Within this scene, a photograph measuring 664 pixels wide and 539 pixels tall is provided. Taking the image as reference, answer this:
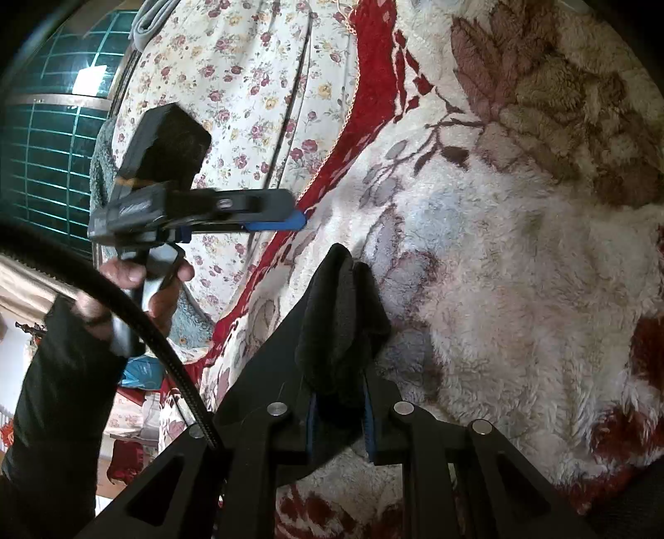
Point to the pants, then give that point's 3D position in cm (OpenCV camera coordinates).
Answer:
(340, 324), at (0.3, 1.4, 12.2)

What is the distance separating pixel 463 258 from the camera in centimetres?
11.4

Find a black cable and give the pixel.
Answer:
(137,319)

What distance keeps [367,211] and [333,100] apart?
0.263m

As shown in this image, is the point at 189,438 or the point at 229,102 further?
the point at 229,102

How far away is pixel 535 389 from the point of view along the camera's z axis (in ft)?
0.217

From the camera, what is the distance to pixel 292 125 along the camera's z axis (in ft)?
1.123

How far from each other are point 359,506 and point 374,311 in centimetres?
12.1

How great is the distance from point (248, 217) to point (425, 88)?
221 mm

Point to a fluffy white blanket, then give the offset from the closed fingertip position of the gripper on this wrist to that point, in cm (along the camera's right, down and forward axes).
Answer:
(519, 290), offset (7.4, -3.8, -4.4)

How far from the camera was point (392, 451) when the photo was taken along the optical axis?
0.212 feet

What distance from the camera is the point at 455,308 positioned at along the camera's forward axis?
10.9 centimetres

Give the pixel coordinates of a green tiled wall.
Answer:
(46,137)

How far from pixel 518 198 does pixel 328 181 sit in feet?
0.851

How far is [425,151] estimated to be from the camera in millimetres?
165

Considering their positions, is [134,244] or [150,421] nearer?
[134,244]

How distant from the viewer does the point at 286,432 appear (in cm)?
7.3

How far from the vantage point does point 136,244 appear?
0.131 m

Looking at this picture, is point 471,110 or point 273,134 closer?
point 471,110

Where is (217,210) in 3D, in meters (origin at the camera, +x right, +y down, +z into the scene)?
(-0.060, -0.043, 0.118)

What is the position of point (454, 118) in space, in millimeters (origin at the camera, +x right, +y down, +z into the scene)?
(95, -140, 152)

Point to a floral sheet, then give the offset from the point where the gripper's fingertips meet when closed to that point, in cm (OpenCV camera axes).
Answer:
[233, 104], offset (-19.5, -40.0, 23.2)
